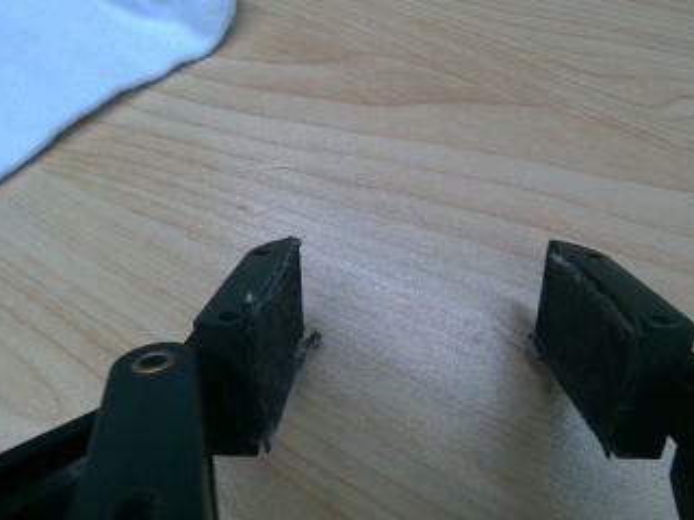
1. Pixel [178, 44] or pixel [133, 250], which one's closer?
Pixel [133, 250].
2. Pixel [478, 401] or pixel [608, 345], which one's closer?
Pixel [608, 345].
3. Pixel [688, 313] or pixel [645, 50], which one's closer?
Pixel [688, 313].
